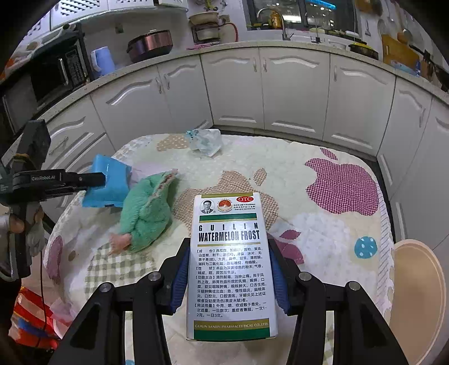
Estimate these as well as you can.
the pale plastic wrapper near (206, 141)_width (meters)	0.043
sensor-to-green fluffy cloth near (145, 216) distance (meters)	0.169
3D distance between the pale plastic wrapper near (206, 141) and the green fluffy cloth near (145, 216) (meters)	0.169
